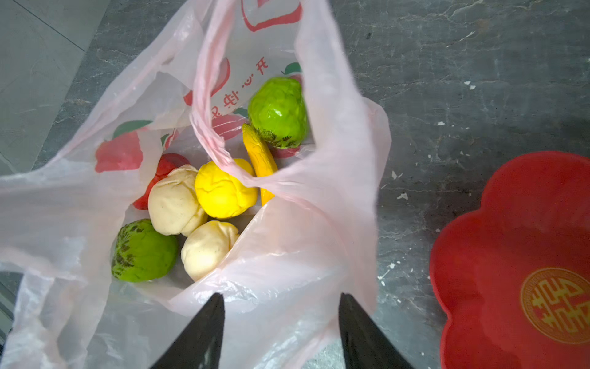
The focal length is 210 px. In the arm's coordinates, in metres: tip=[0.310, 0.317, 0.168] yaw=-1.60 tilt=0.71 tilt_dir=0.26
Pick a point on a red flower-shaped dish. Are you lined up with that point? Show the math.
Red flower-shaped dish: at (511, 255)
Going straight down, the gripper lands at: (311, 257)
Offset right in the picture ≈ 0.196 m
Offset up in the picture ≈ 0.008 m
Picture right, in the arm's axes = (cos(yaw), sin(yaw)) = (cos(-1.60), sin(-1.60)) = (-0.029, -1.000)
Picture up, in the arm's axes = (-sin(yaw), cos(yaw)) = (1.000, -0.029)
Move = offset right × picture right + offset up × picture up = 0.196 × (-0.029, -1.000) + 0.008 × (1.000, -0.029) = (0.002, -0.196) m
Goal = tip + move = (0.310, 0.317) + (0.002, -0.196) = (0.312, 0.121) m
Distance to move = √(0.002² + (-0.196)²) = 0.196 m
Lined up (within 0.02 m)? 0.196 ≥ 0.02, so no
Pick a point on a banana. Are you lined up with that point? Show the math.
Banana: at (260, 153)
Going straight down, the gripper lands at: (311, 257)
Offset right in the picture ≈ -0.053 m
Offset up in the picture ≈ 0.112 m
Picture right, in the arm's axes = (cos(yaw), sin(yaw)) = (cos(-1.60), sin(-1.60)) = (-0.029, -1.000)
Picture up, in the arm's axes = (-sin(yaw), cos(yaw)) = (1.000, -0.029)
Move = offset right × picture right + offset up × picture up = -0.053 × (-0.029, -1.000) + 0.112 × (1.000, -0.029) = (0.114, 0.050) m
Goal = tip + move = (0.310, 0.317) + (0.114, 0.050) = (0.424, 0.367) m
Distance to move = √(0.114² + 0.050²) = 0.124 m
Lined up (within 0.02 m)? 0.124 ≥ 0.02, so no
